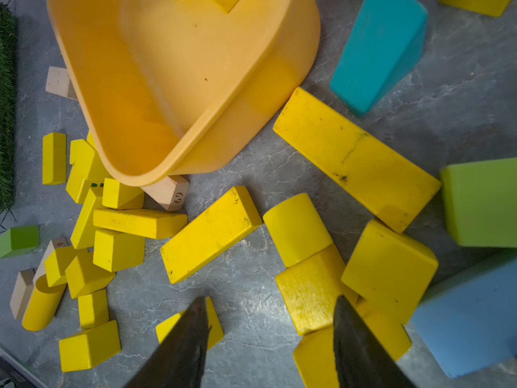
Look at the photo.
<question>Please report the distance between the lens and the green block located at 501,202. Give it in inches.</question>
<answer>3.5 inches</answer>
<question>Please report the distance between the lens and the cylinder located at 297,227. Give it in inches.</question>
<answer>5.2 inches</answer>
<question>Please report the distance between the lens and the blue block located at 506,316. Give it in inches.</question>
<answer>3.9 inches</answer>
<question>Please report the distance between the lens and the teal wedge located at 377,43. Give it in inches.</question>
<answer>4.6 inches</answer>
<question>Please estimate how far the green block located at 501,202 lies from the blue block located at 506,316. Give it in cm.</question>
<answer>4.5 centimeters</answer>
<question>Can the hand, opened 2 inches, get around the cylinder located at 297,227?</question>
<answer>Yes</answer>
